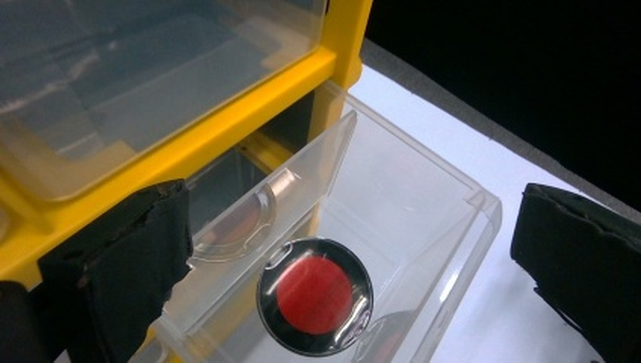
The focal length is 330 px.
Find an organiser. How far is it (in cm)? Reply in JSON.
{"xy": [366, 191], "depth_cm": 19.4}
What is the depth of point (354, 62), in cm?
14.8
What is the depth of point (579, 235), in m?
0.070
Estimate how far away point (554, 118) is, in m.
1.163
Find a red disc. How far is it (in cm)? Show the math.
Pixel: (315, 285)
Opposite edges: (314, 257), (314, 333)
Span in the image = 333 - 257 = 76 px
Actual span ~ 3.9 cm
Depth = focal length * actual span / span in the image = 330 * 3.9 / 76 = 16.9 cm
